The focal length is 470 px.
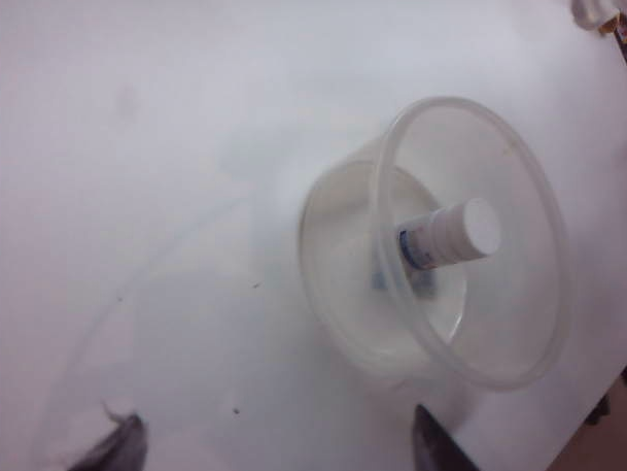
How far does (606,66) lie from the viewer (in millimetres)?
622

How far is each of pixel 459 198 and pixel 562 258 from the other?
0.291 ft

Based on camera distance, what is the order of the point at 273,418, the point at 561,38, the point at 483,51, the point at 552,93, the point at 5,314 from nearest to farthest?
the point at 5,314
the point at 273,418
the point at 483,51
the point at 552,93
the point at 561,38

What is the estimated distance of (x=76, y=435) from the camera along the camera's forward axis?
179 millimetres

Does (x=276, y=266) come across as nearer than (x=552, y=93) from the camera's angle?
Yes

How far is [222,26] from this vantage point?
0.26 m

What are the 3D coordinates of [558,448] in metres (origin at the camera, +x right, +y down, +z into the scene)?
(0.190, 0.166, 0.359)

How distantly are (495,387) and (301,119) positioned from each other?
18.0 cm

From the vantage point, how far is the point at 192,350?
0.693ft

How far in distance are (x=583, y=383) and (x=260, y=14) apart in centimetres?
39.1

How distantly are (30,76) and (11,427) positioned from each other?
13.8 cm

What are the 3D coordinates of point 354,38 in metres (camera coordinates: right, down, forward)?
(0.029, -0.137, 0.326)

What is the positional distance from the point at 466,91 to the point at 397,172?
13.0 centimetres

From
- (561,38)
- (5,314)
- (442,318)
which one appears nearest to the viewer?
(5,314)

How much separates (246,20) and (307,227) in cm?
12.5

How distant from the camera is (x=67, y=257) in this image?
191mm

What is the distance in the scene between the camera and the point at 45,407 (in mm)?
175

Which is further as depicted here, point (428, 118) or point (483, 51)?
point (483, 51)

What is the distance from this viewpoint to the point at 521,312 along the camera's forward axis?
302 mm

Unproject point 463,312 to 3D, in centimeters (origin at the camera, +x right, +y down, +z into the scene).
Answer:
(10.7, 5.5, 32.9)

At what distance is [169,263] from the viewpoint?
0.21 meters

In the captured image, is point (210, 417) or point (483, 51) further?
point (483, 51)

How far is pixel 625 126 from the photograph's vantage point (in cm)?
61.2
